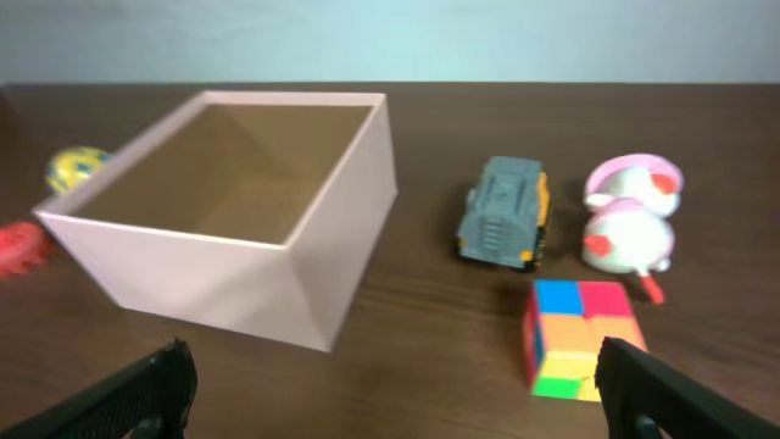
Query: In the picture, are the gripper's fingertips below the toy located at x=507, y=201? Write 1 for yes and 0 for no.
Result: 1.
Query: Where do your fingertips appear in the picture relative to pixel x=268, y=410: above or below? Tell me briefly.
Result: In the picture, the fingertips are above pixel x=268, y=410.
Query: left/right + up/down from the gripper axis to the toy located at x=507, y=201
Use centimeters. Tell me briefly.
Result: It's 8.0 cm to the right and 3.0 cm down.
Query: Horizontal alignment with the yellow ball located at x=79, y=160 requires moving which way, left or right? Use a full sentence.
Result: To bring the tool in line with the yellow ball located at x=79, y=160, nudge it left.
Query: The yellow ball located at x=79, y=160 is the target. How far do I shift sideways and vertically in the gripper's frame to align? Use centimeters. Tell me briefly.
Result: It's 31.5 cm to the left and 4.1 cm down.
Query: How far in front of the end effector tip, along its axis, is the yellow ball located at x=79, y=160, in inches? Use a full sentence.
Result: Depth-wise, along the approach, the yellow ball located at x=79, y=160 lies in front of the fingers by 12.3 in.
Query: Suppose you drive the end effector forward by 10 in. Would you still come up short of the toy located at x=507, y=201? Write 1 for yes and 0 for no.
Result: 0
